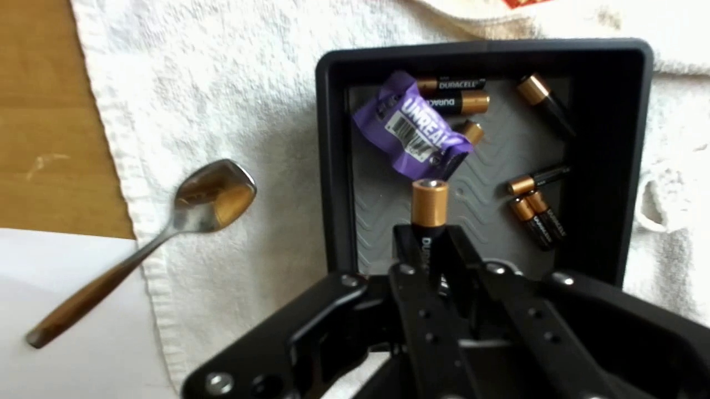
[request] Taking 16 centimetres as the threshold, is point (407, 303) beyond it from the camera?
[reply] no
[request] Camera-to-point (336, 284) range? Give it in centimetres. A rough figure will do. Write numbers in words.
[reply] twelve centimetres
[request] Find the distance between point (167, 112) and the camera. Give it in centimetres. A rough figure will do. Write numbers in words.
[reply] twenty-five centimetres
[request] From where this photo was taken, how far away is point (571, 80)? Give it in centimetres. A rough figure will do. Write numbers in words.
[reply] twenty-five centimetres
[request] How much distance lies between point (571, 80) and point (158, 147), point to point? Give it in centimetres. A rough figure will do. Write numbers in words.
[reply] twenty-six centimetres
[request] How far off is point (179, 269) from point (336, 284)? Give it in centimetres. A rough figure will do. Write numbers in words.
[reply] twenty centimetres
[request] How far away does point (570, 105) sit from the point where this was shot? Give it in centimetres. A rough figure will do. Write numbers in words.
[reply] twenty-five centimetres
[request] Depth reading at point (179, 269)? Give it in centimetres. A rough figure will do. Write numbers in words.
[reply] twenty-eight centimetres
